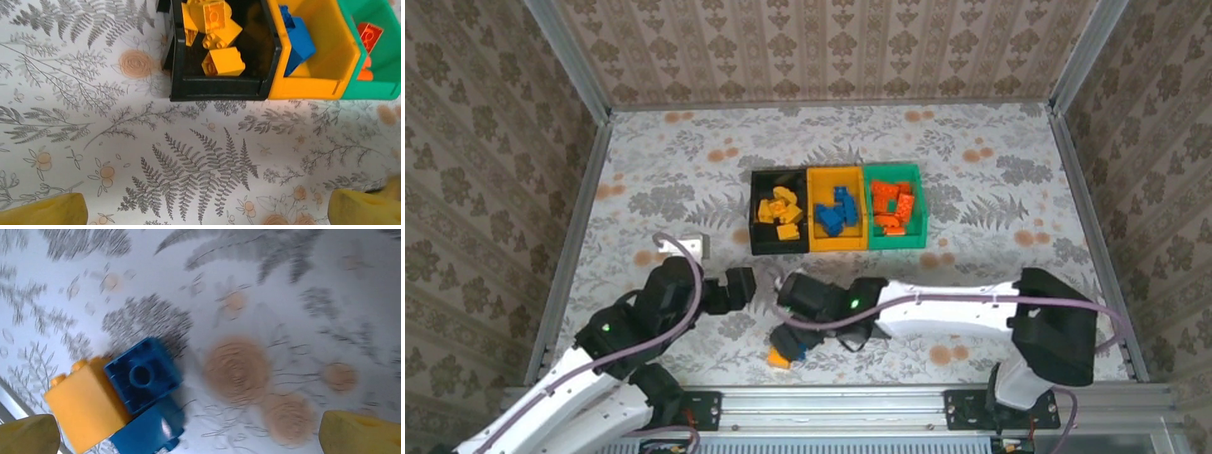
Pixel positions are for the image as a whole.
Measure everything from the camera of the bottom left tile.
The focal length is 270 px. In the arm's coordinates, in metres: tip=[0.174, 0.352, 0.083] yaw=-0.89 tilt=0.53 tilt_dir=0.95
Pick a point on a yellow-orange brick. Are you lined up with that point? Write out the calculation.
Yellow-orange brick: at (86, 402)
Where the gripper would land: (206, 391)
Gap right in the image ~ -0.062 m
Gap up in the image ~ -0.002 m
Image right, in the arm's axes = (cos(yaw), sin(yaw)) = (cos(-0.89), sin(-0.89)) = (0.629, -0.777)
Image up, in the arm's axes = (-sin(yaw), cos(yaw)) = (0.777, 0.629)
Move = gap right * image right + gap up * image up = -0.062 * (0.629, -0.777) + (-0.002) * (0.777, 0.629) = (-0.041, 0.047) m
Goal = tip + move = (0.174, 0.352) + (-0.041, 0.047) = (0.133, 0.399) m
Length of the move = sqrt((-0.041)**2 + 0.047**2) = 0.062 m
Lined up (within 0.02 m)? 0.062 >= 0.02, so no
